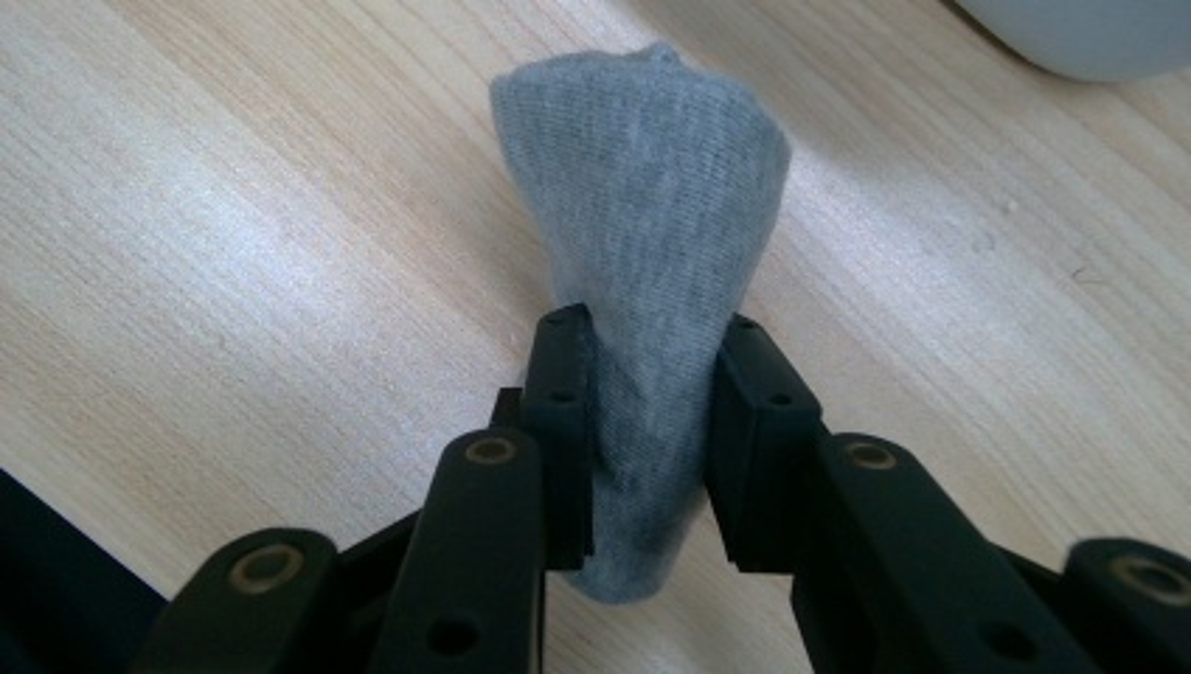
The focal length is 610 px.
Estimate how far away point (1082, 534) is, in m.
0.14
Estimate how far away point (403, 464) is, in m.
0.14
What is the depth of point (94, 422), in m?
0.13
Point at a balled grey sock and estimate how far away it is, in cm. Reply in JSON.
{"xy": [641, 144], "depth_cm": 7.2}
